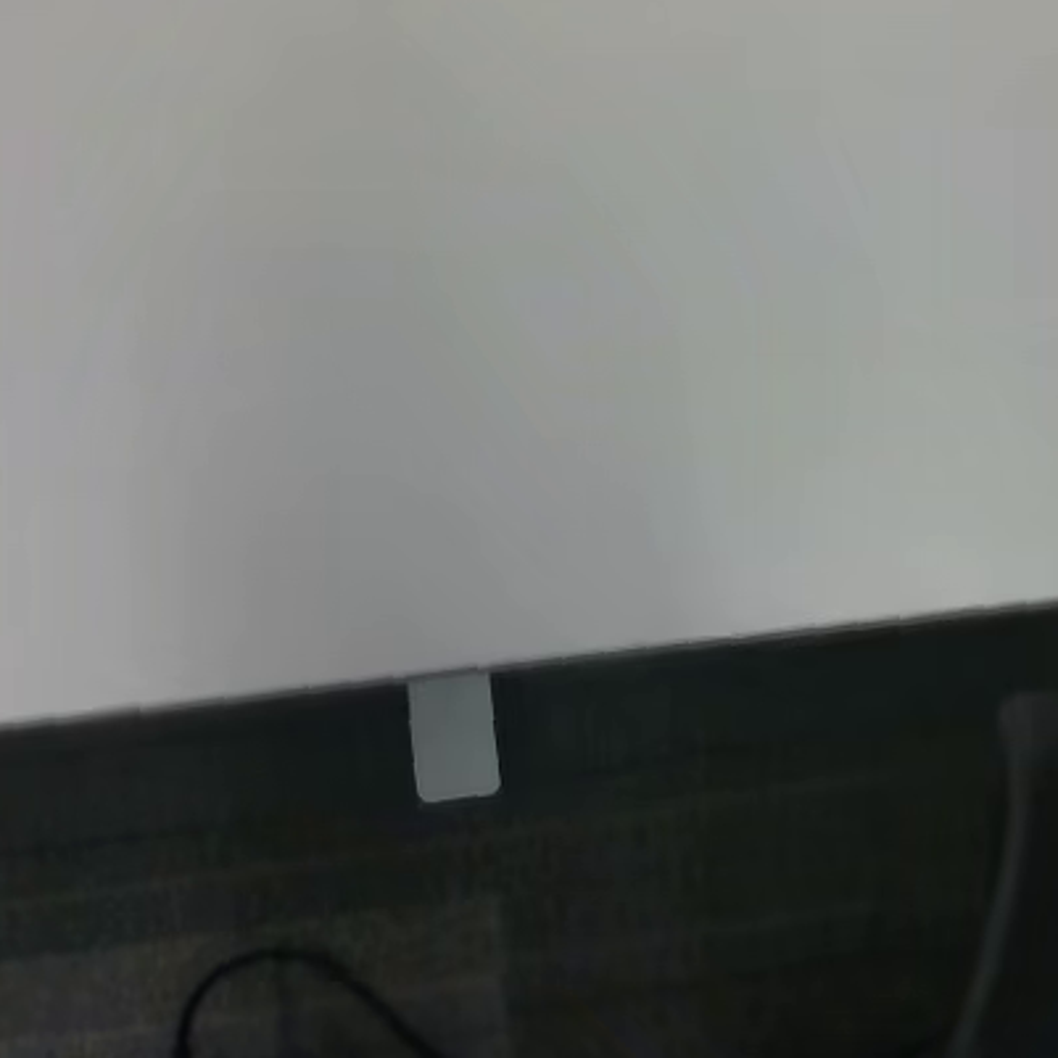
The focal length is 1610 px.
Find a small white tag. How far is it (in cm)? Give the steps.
Pixel: (455, 740)
Edges: (413, 741), (494, 734)
Size in pixels = √((494 - 413)² + (741 - 734)²) = 81 px
Physical size ≈ 5.9 cm
Depth = focal length · physical size / size in pixels = 1610 · 5.9 / 81 = 117.3 cm
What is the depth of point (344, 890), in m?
1.153
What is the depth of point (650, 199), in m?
0.482
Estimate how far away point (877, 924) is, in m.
1.186
